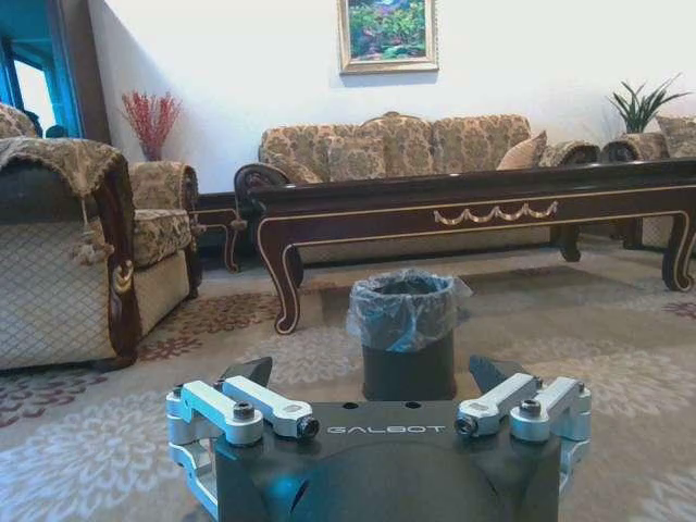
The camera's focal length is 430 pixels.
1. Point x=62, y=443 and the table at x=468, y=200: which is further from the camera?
table at x=468, y=200
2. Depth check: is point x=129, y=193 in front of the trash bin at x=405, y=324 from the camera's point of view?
no
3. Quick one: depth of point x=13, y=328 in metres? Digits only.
1.19
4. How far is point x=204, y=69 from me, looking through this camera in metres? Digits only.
3.24
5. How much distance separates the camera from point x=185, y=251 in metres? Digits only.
2.00
